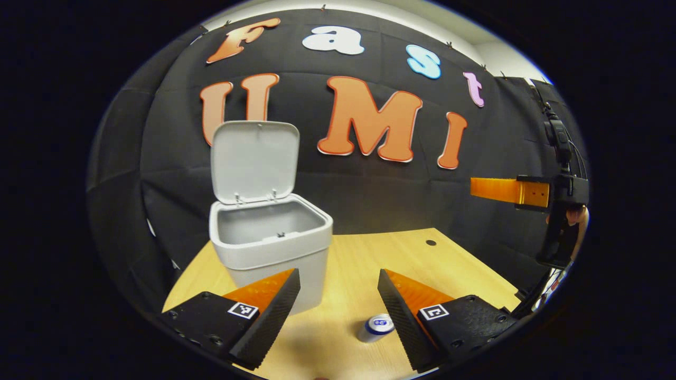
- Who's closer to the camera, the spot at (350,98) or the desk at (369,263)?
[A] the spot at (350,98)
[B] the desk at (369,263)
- A
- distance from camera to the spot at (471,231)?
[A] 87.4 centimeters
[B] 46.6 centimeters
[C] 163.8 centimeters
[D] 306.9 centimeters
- A
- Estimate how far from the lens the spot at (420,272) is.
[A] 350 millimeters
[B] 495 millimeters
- B
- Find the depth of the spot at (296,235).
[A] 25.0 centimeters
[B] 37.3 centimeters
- A
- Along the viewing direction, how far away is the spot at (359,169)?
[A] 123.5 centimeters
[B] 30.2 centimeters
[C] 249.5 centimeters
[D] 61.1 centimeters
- D
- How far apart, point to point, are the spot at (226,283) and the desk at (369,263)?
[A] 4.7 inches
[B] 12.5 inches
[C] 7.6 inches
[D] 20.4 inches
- D
